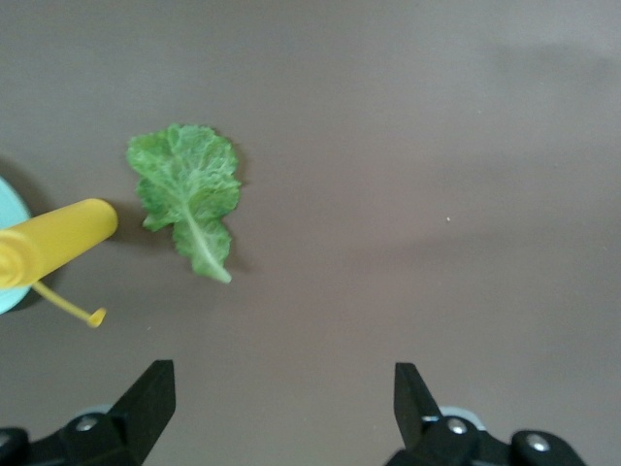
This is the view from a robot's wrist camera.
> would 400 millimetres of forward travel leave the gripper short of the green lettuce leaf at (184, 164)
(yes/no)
no
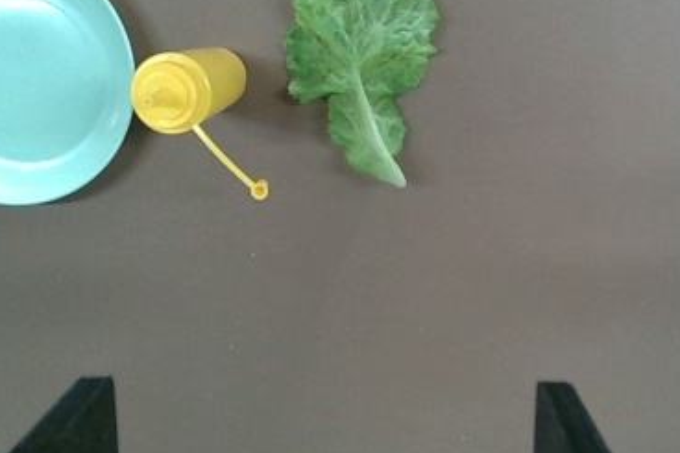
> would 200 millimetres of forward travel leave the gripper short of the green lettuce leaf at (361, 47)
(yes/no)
yes
